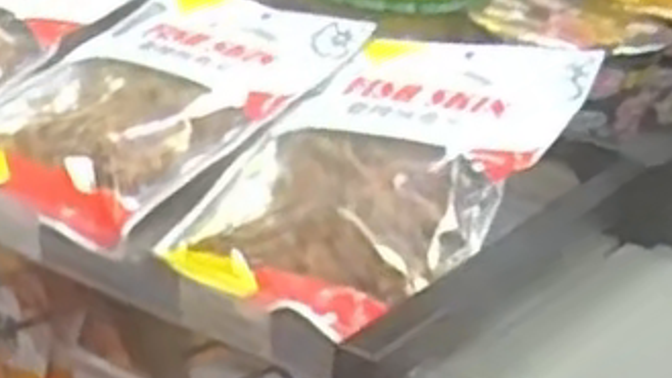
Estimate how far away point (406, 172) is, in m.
0.705
